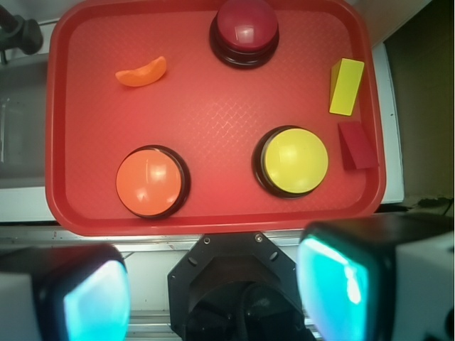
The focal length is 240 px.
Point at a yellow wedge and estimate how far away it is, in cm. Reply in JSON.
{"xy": [346, 87], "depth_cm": 28.4}
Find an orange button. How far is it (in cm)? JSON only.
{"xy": [149, 182], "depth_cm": 24.6}
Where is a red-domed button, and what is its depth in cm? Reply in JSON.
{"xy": [245, 30], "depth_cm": 26.2}
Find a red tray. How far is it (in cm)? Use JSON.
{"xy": [214, 106], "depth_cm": 29.0}
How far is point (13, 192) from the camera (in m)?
0.280
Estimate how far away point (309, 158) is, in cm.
25.0
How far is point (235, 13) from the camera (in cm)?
26.2
